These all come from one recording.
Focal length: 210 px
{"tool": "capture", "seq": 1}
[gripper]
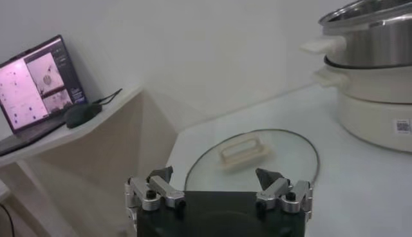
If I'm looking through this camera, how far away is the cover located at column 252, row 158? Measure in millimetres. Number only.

421

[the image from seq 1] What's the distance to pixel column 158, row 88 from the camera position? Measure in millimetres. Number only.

739

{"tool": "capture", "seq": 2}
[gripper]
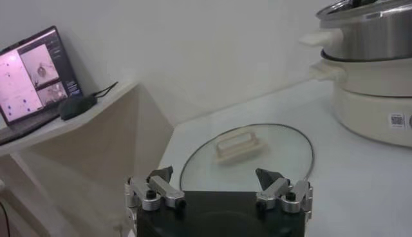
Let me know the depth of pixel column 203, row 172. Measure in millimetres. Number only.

463

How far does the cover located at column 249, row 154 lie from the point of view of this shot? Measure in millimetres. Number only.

452

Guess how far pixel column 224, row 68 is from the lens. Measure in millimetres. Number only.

696

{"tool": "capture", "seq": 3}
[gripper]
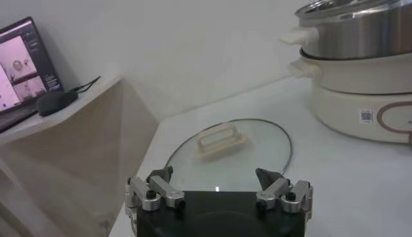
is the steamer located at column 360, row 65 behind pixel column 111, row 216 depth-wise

no

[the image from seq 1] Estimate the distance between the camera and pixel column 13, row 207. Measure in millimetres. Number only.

940

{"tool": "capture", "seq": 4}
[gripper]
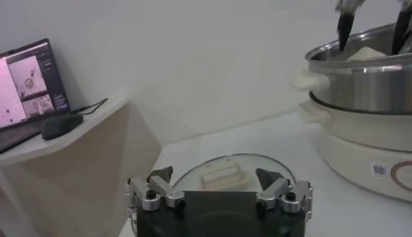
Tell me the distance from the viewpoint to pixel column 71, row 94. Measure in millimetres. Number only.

739

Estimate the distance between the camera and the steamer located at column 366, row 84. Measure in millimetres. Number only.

273

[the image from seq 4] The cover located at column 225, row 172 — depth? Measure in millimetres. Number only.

427

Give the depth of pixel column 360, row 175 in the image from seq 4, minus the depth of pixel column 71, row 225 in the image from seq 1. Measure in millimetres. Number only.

-718

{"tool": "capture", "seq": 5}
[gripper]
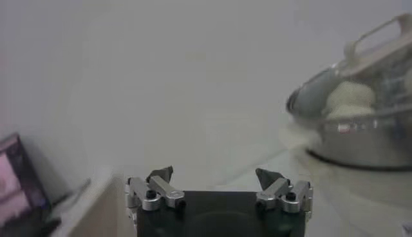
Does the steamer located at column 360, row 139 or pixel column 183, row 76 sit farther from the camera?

pixel column 183, row 76

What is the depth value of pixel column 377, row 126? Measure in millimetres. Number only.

219

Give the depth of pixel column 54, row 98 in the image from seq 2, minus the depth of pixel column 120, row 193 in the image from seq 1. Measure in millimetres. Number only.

-232

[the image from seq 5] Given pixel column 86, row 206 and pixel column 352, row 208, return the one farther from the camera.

pixel column 86, row 206

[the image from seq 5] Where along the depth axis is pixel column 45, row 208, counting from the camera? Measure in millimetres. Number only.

597

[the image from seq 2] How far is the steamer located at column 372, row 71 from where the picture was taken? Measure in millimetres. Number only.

298

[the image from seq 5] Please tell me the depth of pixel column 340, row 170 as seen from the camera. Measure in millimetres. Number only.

281

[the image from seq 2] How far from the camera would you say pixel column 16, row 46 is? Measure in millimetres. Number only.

700

